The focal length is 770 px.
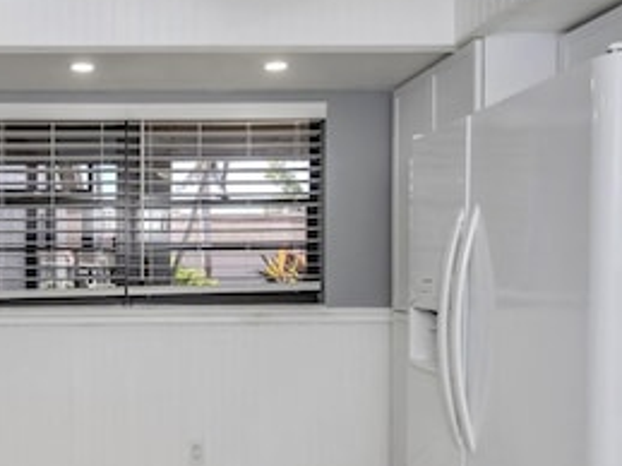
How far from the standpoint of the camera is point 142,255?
3.72m

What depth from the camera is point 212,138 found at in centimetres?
385

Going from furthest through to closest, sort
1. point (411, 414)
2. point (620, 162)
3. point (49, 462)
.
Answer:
point (49, 462) → point (411, 414) → point (620, 162)

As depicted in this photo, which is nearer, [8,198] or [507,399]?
[507,399]

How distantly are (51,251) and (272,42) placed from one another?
4.80 feet

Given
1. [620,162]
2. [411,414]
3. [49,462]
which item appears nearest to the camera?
[620,162]

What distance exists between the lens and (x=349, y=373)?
3838 mm

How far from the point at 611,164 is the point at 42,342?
8.76 ft

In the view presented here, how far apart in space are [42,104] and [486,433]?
258 centimetres

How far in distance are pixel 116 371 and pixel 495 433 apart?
6.70 ft

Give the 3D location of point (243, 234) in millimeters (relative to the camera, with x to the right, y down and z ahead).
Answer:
(-348, 12, 3854)

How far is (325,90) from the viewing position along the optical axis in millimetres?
3915

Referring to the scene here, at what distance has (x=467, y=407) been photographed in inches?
89.1

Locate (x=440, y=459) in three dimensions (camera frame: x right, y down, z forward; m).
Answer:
(0.40, 0.72, 2.48)

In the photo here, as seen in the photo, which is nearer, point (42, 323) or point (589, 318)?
point (589, 318)

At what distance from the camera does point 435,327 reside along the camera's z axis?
266cm

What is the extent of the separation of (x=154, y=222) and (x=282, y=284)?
27.6 inches

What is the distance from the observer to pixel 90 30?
2.97 m

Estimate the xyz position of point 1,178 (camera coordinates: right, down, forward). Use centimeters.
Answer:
(-151, -27, 361)

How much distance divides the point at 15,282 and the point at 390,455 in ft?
6.63

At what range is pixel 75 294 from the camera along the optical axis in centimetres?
363

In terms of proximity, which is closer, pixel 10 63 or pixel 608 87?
pixel 608 87

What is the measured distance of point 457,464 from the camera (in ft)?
7.70
